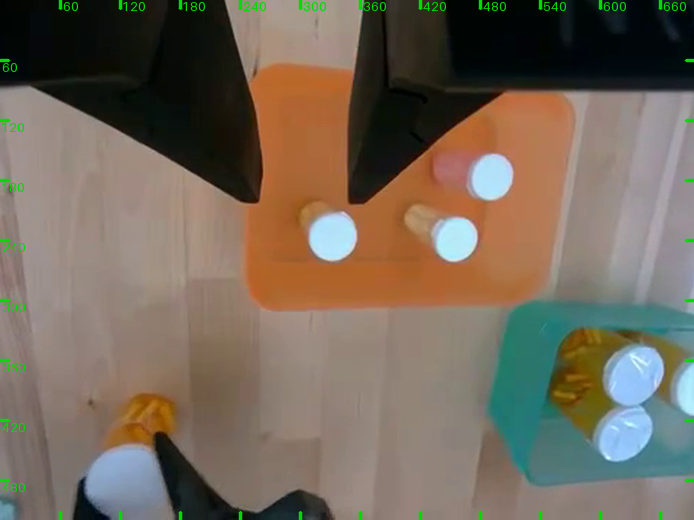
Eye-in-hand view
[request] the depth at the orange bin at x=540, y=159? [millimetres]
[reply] roughly 298 mm
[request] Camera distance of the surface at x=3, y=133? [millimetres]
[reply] roughly 264 mm
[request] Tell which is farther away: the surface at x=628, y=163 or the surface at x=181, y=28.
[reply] the surface at x=628, y=163
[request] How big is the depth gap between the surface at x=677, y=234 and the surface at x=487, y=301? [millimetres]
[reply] roughly 103 mm
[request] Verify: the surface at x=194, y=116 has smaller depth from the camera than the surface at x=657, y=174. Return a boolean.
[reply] true
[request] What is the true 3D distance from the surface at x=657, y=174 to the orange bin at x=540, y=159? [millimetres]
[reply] roughly 146 mm
